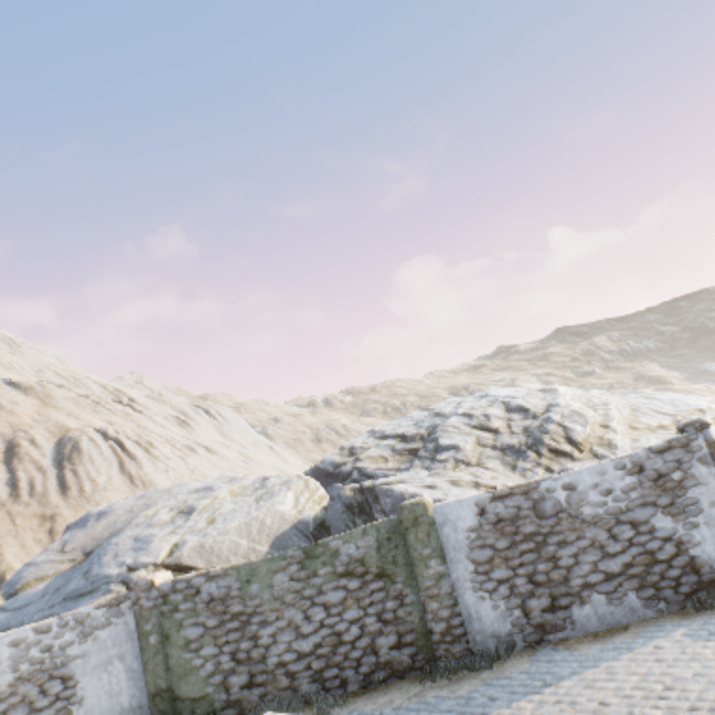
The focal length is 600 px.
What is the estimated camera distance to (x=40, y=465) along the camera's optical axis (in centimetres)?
4171

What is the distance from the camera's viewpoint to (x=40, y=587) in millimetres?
17812

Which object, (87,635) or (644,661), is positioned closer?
(644,661)

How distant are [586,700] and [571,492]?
407cm

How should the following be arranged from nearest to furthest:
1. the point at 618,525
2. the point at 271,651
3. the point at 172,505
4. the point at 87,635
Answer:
the point at 618,525 < the point at 271,651 < the point at 87,635 < the point at 172,505

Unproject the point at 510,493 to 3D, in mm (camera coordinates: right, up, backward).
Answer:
(3159, -2781, -12166)

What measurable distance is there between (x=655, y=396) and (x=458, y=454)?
41.6 ft

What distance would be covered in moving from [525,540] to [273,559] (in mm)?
5319

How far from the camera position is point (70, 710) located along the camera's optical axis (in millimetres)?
13407

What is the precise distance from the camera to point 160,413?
74004 millimetres

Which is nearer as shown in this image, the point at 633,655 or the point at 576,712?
the point at 576,712

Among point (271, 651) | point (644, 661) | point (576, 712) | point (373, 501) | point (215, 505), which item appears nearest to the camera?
point (576, 712)

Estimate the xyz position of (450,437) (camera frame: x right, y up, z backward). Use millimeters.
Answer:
(3315, -2798, -20863)

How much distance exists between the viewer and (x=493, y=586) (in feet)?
39.3

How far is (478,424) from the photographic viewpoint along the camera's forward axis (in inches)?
868

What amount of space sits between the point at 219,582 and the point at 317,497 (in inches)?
216

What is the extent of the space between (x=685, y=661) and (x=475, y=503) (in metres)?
4.50

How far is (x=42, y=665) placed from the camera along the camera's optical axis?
13604 mm

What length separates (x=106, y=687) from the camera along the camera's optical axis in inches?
532

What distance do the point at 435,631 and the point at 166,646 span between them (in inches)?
231

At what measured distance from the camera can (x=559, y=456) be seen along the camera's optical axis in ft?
61.4

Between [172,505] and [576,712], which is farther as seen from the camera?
[172,505]

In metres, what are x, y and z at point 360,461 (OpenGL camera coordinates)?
(0.19, -3.70, -21.39)
